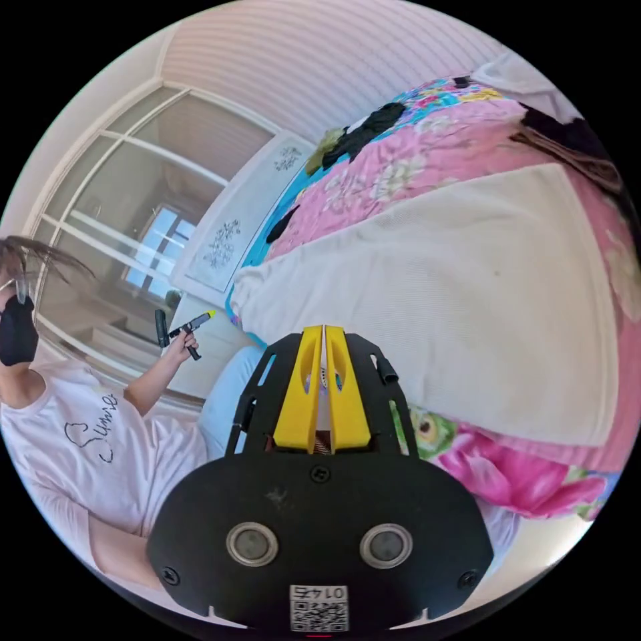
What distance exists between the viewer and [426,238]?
19.7cm

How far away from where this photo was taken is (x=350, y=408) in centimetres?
6.9

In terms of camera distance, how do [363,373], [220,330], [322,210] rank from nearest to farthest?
[363,373] → [322,210] → [220,330]

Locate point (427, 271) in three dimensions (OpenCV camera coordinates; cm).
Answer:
(12.4, -6.5, 19.0)

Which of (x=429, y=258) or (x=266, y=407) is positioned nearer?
(x=266, y=407)

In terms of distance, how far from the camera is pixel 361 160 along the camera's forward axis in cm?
49.0

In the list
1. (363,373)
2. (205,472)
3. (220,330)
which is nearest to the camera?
(205,472)

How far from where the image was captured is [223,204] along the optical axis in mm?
1157

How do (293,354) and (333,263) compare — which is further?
(333,263)

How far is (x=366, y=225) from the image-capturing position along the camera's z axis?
0.285 m

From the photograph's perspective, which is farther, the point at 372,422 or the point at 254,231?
the point at 254,231

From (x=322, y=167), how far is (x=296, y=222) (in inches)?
24.39

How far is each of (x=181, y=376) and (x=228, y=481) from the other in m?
1.824

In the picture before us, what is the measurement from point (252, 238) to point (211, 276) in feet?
1.435

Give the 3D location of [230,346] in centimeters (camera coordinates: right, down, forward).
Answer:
(-81.4, 16.4, 157.6)

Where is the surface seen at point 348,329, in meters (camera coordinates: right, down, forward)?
(0.040, 0.002, 0.262)

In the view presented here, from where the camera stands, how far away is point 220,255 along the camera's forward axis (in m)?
1.250

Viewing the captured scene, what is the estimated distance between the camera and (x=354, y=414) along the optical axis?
0.218 feet

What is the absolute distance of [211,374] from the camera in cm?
151.5

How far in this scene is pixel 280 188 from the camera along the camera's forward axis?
1350 mm

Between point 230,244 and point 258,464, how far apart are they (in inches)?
61.24

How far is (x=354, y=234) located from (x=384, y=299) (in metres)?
0.155

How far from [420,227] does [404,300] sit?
0.343 ft
